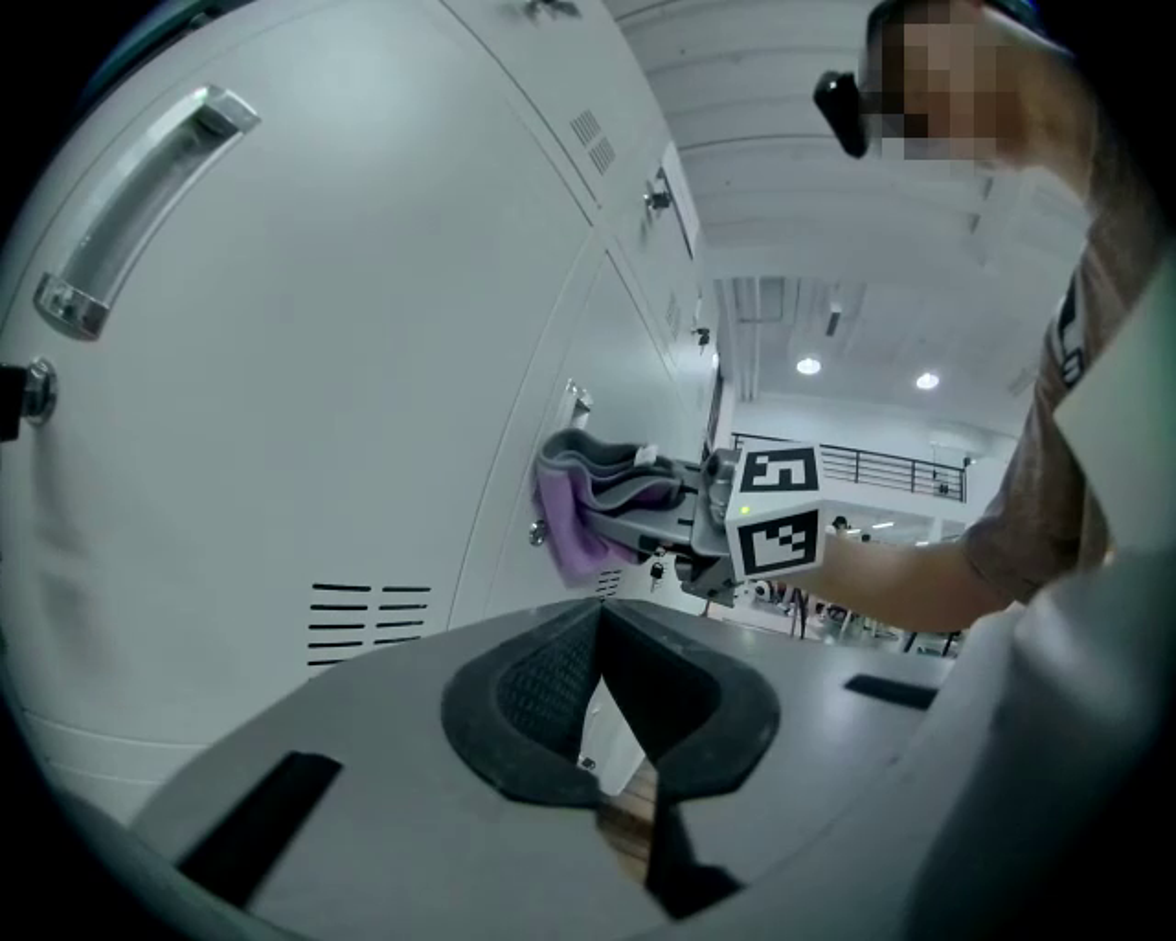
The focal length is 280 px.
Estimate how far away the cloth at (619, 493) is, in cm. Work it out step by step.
Actual size ≈ 11.0 cm
Edge pixels: (543, 511), (681, 480)
Apparent size = √((681 - 543)² + (511 - 480)²) = 141 px
Distance = focal length × actual size / apparent size = 280 × 11.0 / 141 = 21.8 cm
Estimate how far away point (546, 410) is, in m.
0.209
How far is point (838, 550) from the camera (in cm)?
19.9
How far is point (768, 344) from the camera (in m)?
4.257
